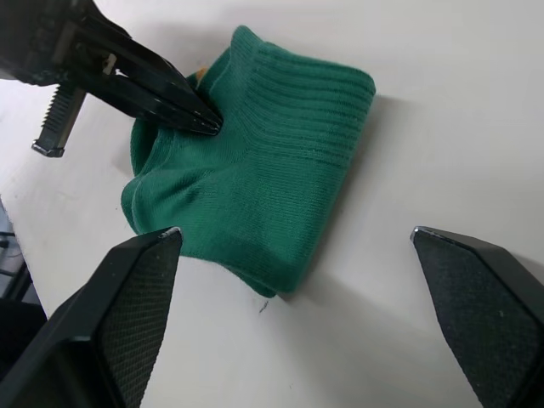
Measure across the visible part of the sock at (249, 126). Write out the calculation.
Real size ≈ 8.9 cm
Edge pixels: (196, 256), (282, 48)
Apparent size = sqrt((282 - 196)^2 + (256 - 48)^2) = 225 px
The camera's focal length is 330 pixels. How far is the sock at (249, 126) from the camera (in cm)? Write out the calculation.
Depth = focal length * real size / apparent size = 330 * 8.9 / 225 = 13.1 cm
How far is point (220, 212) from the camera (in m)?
0.131
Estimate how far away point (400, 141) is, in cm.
12.1
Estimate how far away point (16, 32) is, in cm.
13.2
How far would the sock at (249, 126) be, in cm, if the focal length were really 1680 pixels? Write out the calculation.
Depth = focal length * real size / apparent size = 1680 * 8.9 / 225 = 66.5 cm
